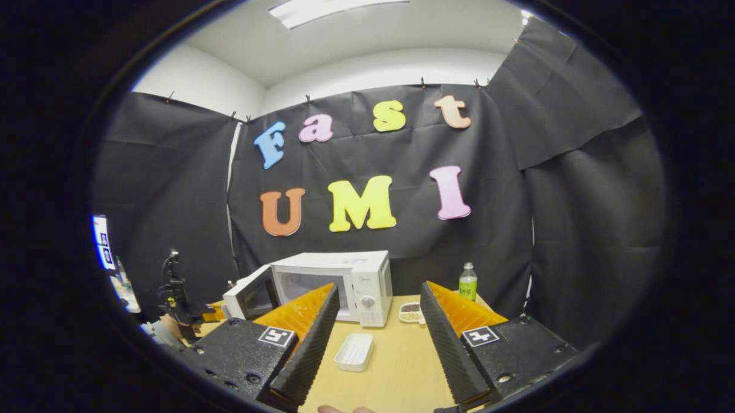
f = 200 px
### Give me the range from the camera to the spot at pixel <386, 251>. Answer in millimeters.
Roughly 812 millimetres

### farther from camera: the spot at pixel <463, 117> than the spot at pixel <237, 96>? (yes/no)
No

### From the viewpoint of this shot, is the spot at pixel <337, 182> under 2000 millimetres away? (yes/no)
Yes

